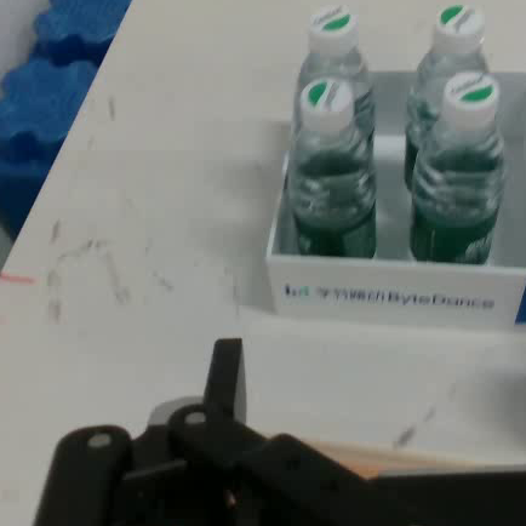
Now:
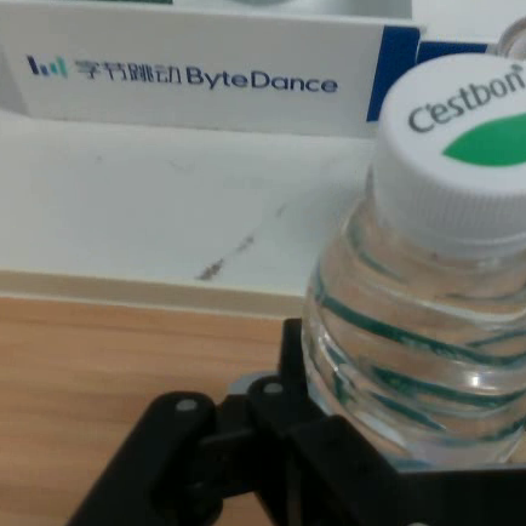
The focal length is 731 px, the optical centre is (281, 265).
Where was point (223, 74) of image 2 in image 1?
[413, 296]
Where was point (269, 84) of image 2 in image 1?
[445, 301]
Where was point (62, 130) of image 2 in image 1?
[299, 325]
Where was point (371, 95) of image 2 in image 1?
[518, 310]
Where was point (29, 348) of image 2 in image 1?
hidden
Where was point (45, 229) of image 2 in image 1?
[293, 399]
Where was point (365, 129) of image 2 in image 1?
[514, 328]
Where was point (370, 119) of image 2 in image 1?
[517, 322]
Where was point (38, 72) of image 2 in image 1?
[290, 293]
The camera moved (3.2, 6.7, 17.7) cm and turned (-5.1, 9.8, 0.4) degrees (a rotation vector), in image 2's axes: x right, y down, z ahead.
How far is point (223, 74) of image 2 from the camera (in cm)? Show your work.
Same point in image 1: (413, 296)
Lens distortion: small
Without the rotation = (413, 296) rotated by (5.1, -9.8, -0.4) degrees = (286, 230)
Disparity in y = 230 - 74 = 156 px
Pixels from centre = 230 - 265 = -35 px
Depth = (focal length * move down - pixels from centre * move ahead) / disparity = (731 * 6.7 - (-35) * 17.7) / 156 = (4897.7 - (-619.5)) / 156 = 5517.2 / 156 = 35.4 cm
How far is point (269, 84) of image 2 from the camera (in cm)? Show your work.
Same point in image 1: (445, 301)
Lens distortion: small
Without the rotation = (445, 301) rotated by (5.1, -9.8, -0.4) degrees = (317, 235)
Disparity in y = 235 - 84 = 151 px
Pixels from centre = 235 - 265 = -30 px
Depth = (focal length * move down - pixels from centre * move ahead) / disparity = (731 * 6.7 - (-30) * 17.7) / 151 = (4897.7 - (-531)) / 151 = 5428.7 / 151 = 36.0 cm
